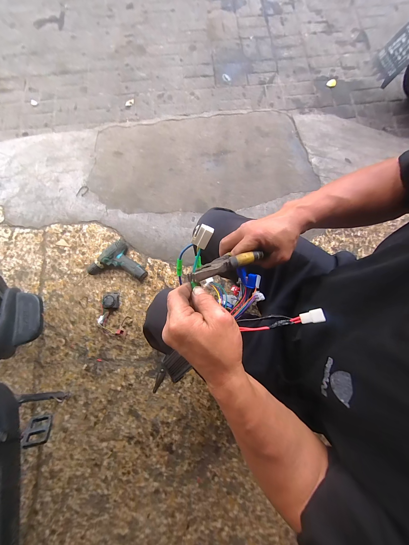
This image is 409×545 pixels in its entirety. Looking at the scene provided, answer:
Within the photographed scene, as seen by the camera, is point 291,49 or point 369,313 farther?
point 291,49

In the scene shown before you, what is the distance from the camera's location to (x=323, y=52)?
1.23m

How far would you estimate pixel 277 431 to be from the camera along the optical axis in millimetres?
222

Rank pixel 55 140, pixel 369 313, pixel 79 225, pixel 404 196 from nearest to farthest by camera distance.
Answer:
pixel 369 313 < pixel 404 196 < pixel 79 225 < pixel 55 140

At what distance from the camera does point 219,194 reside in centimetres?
94.4

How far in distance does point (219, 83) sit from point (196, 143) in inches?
19.03

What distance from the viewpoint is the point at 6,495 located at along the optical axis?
0.53 m

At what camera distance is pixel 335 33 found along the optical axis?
4.108 ft

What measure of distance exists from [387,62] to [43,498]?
2.33m

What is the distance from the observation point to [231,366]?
0.696ft

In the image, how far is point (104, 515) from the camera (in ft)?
2.22

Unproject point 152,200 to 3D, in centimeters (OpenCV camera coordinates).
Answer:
(-23.9, -33.1, 94.4)

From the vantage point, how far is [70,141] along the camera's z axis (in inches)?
43.94

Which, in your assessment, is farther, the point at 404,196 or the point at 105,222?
the point at 105,222

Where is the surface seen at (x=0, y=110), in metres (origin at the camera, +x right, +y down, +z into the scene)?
(-1.229, -0.979, 1.241)

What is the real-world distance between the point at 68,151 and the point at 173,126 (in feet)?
1.88

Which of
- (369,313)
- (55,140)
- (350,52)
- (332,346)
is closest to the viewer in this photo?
(369,313)

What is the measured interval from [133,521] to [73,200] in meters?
1.23

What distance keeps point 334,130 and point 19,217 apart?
159.4 cm

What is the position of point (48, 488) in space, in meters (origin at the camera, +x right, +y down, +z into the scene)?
(-0.524, 0.727, 0.692)

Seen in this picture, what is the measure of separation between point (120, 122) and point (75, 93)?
33.9cm

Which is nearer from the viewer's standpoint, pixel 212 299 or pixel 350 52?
pixel 212 299

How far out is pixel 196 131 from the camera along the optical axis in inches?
43.83
